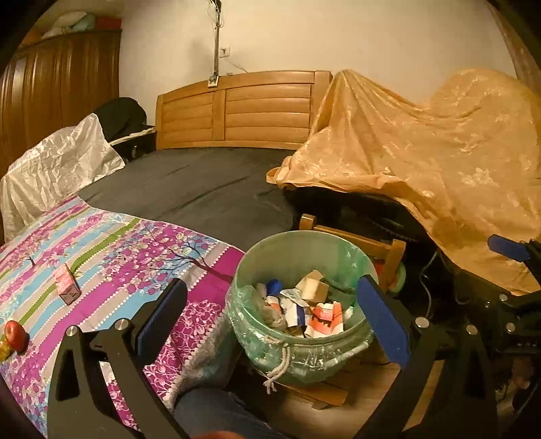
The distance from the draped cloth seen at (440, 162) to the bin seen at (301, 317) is sixty-five centimetres.
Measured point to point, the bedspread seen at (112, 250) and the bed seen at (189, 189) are forty-one centimetres apart.
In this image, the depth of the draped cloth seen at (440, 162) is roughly fifty centimetres.
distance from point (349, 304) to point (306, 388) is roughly twenty-three centimetres
